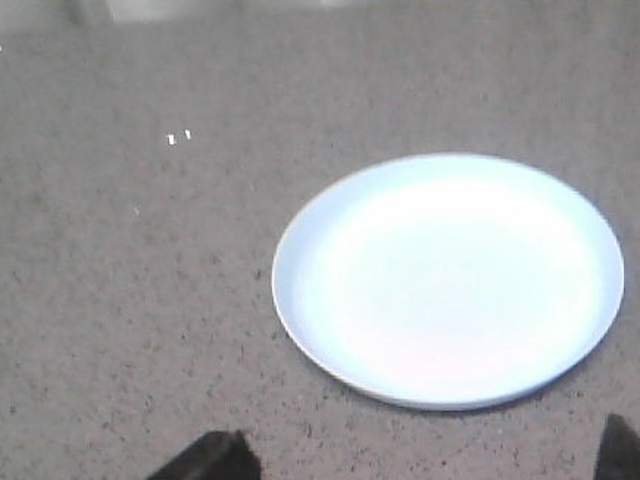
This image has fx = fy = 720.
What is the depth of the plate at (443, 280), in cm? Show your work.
True span ≈ 18.3 cm
Edge pixels: (272, 281), (623, 281)
Apparent span = 623 − 272 = 351 px
Distance = focal length × true span ÷ apparent span = 720 × 18.3 ÷ 351 = 37.5 cm
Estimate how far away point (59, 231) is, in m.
0.441
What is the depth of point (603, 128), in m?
0.487
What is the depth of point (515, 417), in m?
0.342
